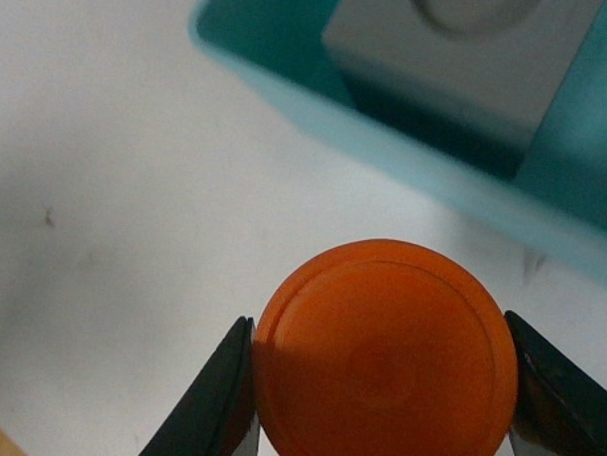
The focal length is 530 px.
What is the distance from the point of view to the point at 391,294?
90 millimetres

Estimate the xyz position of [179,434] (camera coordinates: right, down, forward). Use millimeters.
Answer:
(-16, 27, 71)

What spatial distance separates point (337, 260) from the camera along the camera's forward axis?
0.093 m

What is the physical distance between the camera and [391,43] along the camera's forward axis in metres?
0.197

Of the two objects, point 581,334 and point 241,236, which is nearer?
point 581,334

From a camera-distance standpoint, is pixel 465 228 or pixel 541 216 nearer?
pixel 541 216

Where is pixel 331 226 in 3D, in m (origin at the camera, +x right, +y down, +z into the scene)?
(0.015, -0.001, 0.278)

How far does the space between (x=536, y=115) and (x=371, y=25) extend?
70mm

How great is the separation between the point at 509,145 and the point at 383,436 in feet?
0.494

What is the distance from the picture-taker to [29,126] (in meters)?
0.339

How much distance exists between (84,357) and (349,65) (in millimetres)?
219

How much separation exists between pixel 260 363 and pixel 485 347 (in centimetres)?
3.8

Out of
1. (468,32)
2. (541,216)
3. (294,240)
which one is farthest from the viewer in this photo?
(294,240)

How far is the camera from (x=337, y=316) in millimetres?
91

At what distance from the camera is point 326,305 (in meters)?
0.092

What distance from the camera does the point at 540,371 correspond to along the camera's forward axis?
0.080m

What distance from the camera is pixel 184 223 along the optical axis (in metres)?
0.299

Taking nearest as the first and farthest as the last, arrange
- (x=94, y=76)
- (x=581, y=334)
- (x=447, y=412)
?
1. (x=447, y=412)
2. (x=581, y=334)
3. (x=94, y=76)

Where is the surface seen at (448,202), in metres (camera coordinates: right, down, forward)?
(0.069, -0.012, 0.250)

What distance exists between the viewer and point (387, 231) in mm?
271

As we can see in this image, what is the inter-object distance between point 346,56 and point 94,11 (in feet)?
0.716

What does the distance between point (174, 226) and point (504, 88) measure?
192 mm
